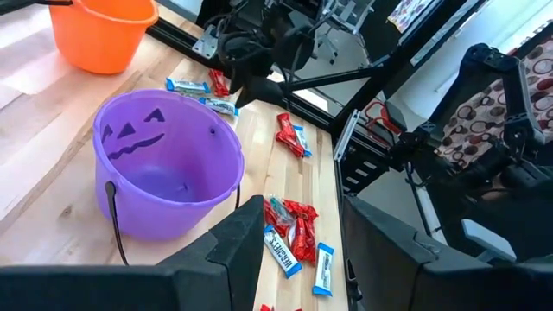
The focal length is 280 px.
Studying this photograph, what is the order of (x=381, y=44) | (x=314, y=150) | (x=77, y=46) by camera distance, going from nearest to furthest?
(x=77, y=46) < (x=314, y=150) < (x=381, y=44)

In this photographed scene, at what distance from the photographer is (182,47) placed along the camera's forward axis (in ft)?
2.262

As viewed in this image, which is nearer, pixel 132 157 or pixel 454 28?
pixel 132 157

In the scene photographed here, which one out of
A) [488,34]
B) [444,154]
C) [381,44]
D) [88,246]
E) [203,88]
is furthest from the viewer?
[381,44]

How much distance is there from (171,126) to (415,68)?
4.075m

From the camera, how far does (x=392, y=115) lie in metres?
2.925

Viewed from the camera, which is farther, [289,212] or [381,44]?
[381,44]

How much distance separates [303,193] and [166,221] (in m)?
0.338

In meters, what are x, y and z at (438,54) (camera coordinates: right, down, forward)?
(2.101, -1.359, 3.649)

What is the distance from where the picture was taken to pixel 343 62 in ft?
13.799

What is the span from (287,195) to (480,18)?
4.050m

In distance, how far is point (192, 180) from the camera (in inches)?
17.64

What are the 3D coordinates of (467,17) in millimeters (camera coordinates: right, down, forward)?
(2279, -1700, 3350)

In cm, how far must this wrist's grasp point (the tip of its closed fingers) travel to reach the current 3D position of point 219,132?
31.5

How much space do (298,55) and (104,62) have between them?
339 millimetres

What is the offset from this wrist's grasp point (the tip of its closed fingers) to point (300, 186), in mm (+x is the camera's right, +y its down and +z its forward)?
(37, 42, 502)

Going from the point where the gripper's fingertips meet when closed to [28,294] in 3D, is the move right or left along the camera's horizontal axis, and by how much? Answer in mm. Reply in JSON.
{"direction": "left", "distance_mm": 43}

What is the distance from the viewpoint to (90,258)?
1.077ft

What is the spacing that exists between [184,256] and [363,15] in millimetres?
4356

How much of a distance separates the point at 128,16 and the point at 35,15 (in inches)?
6.50

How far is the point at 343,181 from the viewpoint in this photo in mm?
940

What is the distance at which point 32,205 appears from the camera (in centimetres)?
33.1

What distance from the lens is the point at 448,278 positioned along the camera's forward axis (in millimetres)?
49

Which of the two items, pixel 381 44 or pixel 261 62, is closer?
pixel 261 62

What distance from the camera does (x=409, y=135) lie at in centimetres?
85.4

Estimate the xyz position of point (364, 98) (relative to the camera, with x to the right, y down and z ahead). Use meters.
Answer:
(0.229, -0.161, 0.748)

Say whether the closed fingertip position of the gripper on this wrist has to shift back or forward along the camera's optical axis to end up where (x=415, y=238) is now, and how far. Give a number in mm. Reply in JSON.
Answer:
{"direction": "back", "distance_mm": 39}
